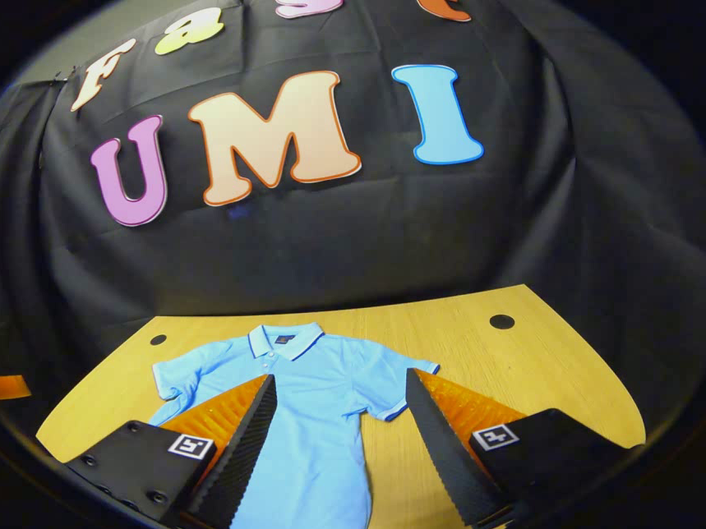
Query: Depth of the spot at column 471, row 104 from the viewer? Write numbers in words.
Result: forty-six centimetres
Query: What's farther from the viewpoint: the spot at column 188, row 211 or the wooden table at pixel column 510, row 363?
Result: the spot at column 188, row 211
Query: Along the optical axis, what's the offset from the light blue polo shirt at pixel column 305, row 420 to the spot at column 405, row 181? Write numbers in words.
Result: twenty-one centimetres
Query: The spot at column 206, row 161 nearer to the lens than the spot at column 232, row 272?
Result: yes
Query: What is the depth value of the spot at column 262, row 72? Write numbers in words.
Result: forty-one centimetres
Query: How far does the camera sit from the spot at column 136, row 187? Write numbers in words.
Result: forty-seven centimetres
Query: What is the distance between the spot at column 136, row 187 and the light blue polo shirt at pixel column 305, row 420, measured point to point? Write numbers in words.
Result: sixty-nine centimetres
